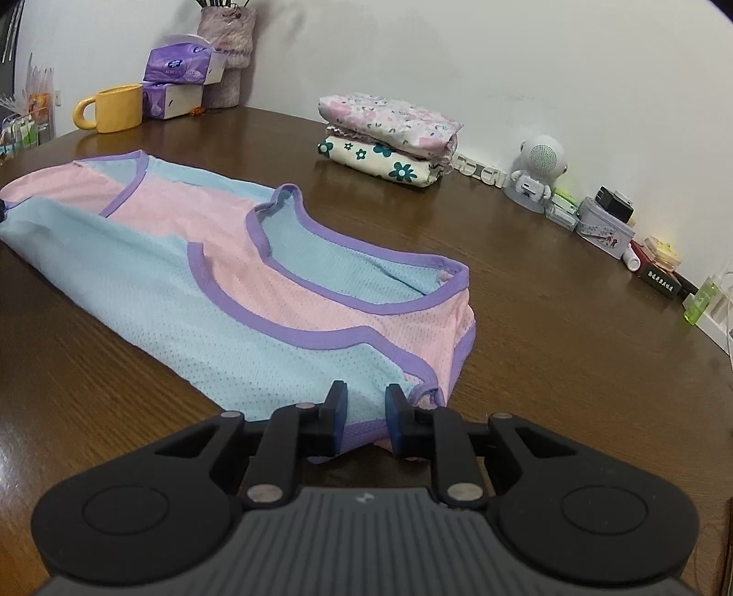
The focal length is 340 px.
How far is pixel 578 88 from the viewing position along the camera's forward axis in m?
0.424

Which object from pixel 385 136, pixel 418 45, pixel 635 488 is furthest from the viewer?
pixel 418 45

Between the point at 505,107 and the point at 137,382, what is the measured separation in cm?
65.4

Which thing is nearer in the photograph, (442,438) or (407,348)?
(442,438)

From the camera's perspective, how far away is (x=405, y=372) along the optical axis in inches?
6.57

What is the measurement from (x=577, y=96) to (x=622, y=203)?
0.682 ft

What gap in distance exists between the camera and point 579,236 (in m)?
0.505

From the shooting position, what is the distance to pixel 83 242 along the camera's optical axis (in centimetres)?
20.5

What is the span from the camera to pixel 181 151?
38.0 centimetres

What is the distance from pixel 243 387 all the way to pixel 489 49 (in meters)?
0.646

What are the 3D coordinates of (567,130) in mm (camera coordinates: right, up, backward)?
(362, 324, -479)

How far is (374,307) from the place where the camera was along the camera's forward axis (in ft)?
0.715

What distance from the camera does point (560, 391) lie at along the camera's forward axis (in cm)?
21.5

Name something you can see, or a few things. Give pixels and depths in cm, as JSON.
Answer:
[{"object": "white figurine", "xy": [538, 174], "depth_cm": 49.5}]

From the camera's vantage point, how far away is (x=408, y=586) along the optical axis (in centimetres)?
3.5

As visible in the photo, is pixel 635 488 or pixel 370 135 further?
pixel 370 135

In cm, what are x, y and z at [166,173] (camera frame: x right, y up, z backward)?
(-22.5, 15.3, -31.4)

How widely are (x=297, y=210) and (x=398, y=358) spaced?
7.32 inches
